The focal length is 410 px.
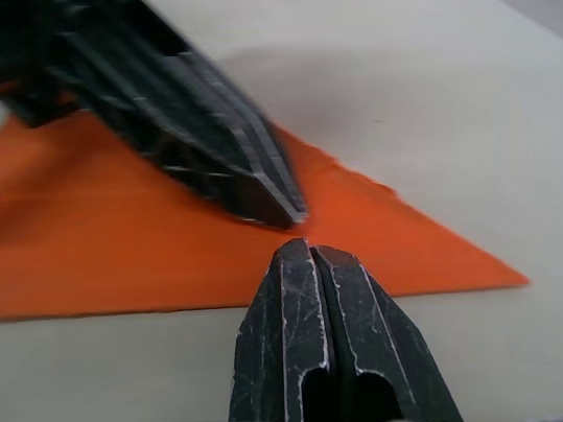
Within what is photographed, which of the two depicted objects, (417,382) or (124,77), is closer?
(417,382)

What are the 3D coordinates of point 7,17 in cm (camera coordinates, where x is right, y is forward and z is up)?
(-6.5, 9.6, 4.6)

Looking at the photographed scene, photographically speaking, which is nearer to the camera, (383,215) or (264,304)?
(264,304)

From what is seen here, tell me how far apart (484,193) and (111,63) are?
4.05 inches

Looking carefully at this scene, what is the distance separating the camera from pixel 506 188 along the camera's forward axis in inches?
4.53

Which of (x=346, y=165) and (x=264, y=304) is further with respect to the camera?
(x=346, y=165)

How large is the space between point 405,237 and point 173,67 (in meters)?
0.074

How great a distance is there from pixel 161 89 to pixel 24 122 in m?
0.044

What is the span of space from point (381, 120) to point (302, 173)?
0.034m

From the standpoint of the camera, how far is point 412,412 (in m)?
0.054

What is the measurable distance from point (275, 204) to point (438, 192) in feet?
0.153

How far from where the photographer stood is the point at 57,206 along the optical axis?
115 mm

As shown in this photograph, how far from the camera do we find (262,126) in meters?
0.100

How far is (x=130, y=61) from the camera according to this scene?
3.80 inches

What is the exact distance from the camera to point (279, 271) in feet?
0.244

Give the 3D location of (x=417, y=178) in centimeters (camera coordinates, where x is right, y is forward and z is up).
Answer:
(3.9, 11.6, 0.9)

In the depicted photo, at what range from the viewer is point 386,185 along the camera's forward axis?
0.385 ft

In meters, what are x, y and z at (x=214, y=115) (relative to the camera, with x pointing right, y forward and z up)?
(-0.015, 0.095, 0.022)

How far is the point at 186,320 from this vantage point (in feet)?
0.318

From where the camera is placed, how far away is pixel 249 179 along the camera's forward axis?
0.097 m
